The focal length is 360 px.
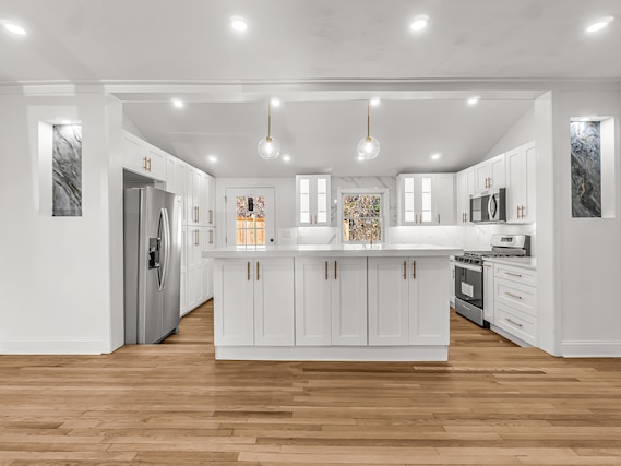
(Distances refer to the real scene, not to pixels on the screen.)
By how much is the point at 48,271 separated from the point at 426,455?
11.5ft

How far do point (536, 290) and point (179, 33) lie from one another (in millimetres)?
3830

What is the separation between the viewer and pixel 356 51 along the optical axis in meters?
2.76

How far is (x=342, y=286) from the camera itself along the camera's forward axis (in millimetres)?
3154

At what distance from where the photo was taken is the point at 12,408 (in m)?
2.32

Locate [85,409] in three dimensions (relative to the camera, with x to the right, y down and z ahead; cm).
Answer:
(-145, 114, 230)

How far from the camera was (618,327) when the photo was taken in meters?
3.26

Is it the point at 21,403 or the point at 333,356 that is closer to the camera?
the point at 21,403

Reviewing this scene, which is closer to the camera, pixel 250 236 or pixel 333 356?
pixel 333 356

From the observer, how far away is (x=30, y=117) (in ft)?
11.1

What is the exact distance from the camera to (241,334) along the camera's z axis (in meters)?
3.17

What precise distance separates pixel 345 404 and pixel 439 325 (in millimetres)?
1215

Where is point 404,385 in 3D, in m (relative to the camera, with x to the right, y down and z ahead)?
(0.70, 1.13, 2.63)

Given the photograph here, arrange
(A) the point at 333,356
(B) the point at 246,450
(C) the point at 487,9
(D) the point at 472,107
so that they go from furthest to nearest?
(D) the point at 472,107, (A) the point at 333,356, (C) the point at 487,9, (B) the point at 246,450

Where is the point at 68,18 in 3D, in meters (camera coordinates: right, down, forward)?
(-1.57, -1.39, 2.32)

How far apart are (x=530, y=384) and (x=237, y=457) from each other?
219cm

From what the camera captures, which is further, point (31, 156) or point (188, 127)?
point (188, 127)

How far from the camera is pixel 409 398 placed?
2.41 meters

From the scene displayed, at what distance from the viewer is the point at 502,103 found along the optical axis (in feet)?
14.8

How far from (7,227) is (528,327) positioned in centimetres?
518

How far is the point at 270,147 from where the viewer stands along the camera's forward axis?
11.8ft

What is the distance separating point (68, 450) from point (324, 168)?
509 centimetres

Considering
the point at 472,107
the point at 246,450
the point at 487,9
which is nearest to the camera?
the point at 246,450
